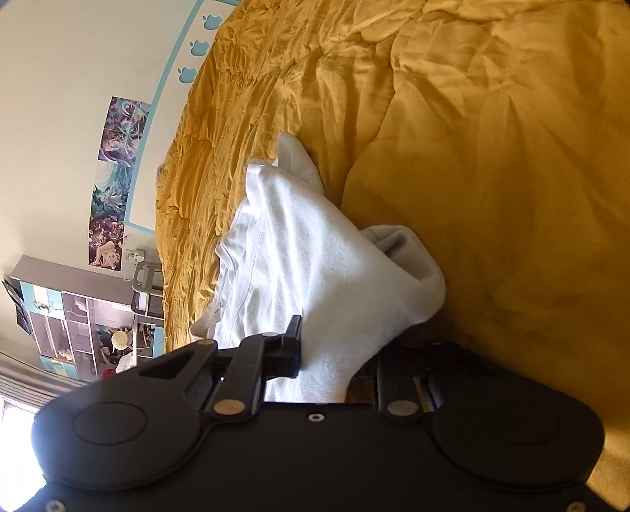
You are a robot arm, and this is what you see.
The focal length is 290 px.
Which of the point at (101, 78) and the point at (317, 4) is at the greater distance from the camera? -> the point at (101, 78)
Which of the point at (278, 110) and the point at (364, 124) is at the greater distance from the camera? -> the point at (278, 110)
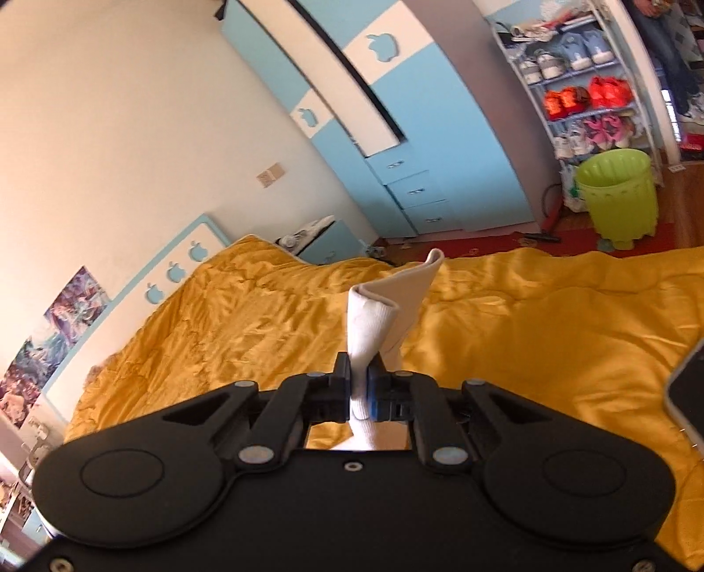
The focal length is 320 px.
Which of the point at (508, 137) and the point at (115, 328) is at the greater distance from the camera? -> the point at (115, 328)
Which of the point at (535, 206) and the point at (112, 216) is at the greater distance from the camera? -> the point at (112, 216)
